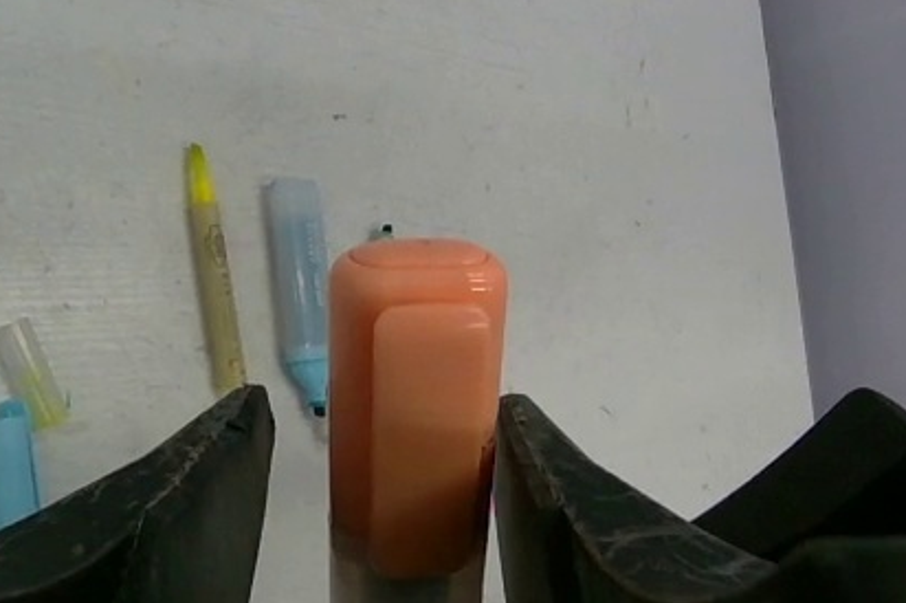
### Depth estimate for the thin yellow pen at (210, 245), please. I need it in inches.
13.7in

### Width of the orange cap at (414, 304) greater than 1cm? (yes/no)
yes

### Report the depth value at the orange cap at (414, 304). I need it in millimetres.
110mm

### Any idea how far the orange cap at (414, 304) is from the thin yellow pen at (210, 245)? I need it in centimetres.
25.2cm

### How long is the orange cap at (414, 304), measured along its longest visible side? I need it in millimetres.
49mm

